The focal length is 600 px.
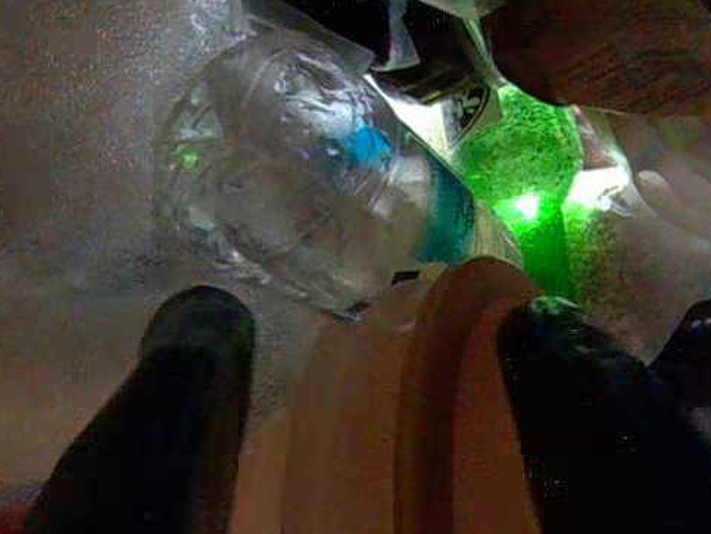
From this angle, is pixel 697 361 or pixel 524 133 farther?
pixel 697 361

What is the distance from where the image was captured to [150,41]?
256 millimetres

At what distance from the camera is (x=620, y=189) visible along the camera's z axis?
0.312m

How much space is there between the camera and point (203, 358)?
7.9 cm

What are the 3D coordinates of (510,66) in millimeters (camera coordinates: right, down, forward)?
(59, -77, 236)

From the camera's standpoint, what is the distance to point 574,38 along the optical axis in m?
0.214

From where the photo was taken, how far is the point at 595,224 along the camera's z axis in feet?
1.010

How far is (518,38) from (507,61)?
0.47 inches

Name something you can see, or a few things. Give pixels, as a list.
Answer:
- tan tub (390, 465)

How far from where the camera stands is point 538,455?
0.267 feet

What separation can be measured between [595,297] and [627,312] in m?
0.021

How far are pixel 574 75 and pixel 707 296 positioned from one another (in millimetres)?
235

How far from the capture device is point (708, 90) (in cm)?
22.1

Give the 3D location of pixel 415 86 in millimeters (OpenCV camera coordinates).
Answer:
(29, -86, 289)

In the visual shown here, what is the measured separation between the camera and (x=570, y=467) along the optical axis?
7.2cm

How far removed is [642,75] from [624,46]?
0.017 m

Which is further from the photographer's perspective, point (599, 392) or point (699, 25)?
point (699, 25)

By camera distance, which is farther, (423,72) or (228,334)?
(423,72)
